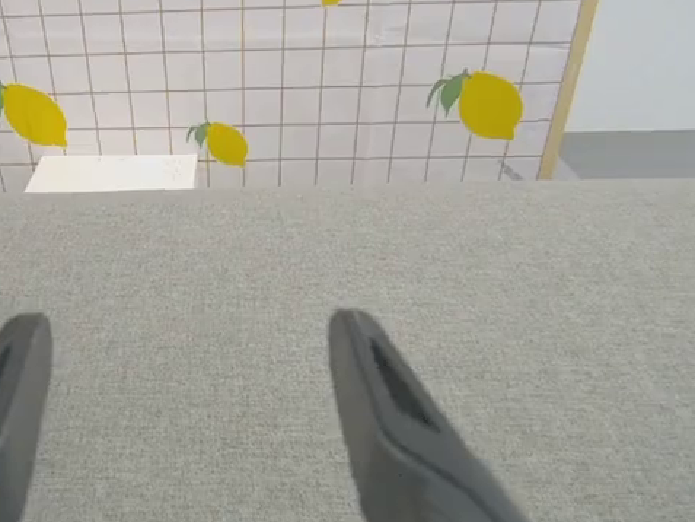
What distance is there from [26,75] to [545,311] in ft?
2.519

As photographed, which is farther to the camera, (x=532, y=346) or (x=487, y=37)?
(x=487, y=37)

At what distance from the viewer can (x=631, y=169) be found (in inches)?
51.50

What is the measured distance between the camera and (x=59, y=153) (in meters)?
0.949

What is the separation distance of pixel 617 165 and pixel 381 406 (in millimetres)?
1274

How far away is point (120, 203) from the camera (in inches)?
17.12

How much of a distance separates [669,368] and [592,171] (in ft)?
3.306

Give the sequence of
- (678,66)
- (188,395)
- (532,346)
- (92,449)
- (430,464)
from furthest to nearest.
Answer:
(678,66) > (532,346) > (188,395) > (92,449) > (430,464)

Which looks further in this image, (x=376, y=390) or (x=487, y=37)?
(x=487, y=37)

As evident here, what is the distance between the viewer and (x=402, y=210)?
1.457 feet

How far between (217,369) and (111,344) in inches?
2.10

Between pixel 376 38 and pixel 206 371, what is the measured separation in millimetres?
701

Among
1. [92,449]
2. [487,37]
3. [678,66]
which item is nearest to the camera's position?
[92,449]

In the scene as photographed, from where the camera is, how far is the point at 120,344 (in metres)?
0.320

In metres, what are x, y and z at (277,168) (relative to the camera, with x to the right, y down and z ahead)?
(-0.100, -0.130, 1.008)

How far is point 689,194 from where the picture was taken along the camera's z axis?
1.590 ft

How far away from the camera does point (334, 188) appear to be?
469 millimetres

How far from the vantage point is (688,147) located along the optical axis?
4.254 feet

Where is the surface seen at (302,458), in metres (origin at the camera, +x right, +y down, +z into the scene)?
(-0.018, 0.075, 0.277)

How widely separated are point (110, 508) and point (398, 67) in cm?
79.1

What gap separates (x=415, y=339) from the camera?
1.125 feet

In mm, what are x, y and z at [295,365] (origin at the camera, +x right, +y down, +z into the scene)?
(-24, 46, 321)

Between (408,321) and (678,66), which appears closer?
(408,321)
